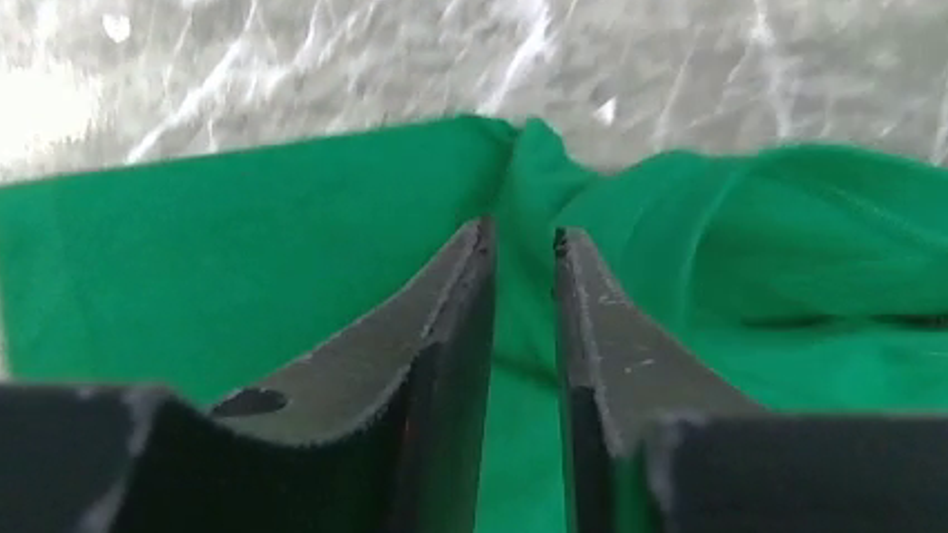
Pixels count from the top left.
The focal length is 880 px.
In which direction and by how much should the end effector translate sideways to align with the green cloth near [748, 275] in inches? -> 2.9 inches to the right
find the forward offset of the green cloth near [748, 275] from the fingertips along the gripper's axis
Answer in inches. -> about 3.4 inches
